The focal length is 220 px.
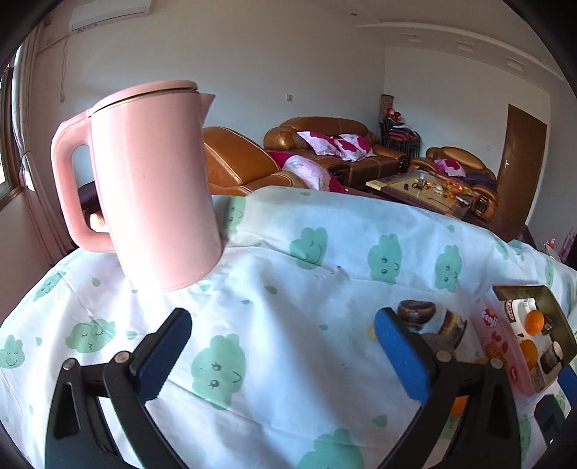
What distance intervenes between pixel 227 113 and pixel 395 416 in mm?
2506

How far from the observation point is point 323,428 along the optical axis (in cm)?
11.2

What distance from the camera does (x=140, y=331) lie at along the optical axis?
0.173 m

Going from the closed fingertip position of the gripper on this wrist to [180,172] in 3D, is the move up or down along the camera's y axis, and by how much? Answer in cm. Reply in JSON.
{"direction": "up", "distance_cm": 10.7}

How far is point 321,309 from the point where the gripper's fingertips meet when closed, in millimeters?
93

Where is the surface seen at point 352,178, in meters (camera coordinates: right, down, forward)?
(0.737, -0.718, 2.141)

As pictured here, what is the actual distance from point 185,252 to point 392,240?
0.800 ft

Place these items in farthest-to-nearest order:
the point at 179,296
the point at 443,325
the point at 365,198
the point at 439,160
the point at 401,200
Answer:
the point at 439,160
the point at 401,200
the point at 365,198
the point at 179,296
the point at 443,325

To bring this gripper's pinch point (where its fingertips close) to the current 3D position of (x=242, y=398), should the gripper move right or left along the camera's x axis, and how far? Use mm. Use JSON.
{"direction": "left", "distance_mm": 29}

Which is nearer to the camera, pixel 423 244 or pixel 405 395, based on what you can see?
pixel 405 395

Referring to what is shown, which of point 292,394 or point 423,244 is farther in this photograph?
point 423,244

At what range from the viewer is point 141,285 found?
0.719 ft

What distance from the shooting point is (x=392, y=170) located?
275.4 centimetres

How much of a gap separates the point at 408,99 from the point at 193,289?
4.815m

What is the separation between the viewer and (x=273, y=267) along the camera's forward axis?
243 mm

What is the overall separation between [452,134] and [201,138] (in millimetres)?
4501

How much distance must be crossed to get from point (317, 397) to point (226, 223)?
0.247 metres

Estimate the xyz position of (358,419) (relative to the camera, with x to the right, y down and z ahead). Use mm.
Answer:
(56, 126, 117)

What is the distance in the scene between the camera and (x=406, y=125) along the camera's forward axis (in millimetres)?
3178

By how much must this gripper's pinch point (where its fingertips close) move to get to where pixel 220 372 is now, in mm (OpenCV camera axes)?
(-48, 64, 18)

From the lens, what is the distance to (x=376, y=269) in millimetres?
252

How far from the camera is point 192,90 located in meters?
0.164

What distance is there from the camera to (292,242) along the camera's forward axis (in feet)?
0.890

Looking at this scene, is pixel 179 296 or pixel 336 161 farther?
pixel 336 161

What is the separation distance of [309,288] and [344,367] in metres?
0.093

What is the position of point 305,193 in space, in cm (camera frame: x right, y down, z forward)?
(3.3, -7.5, 29.9)

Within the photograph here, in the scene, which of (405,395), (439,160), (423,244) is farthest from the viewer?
(439,160)
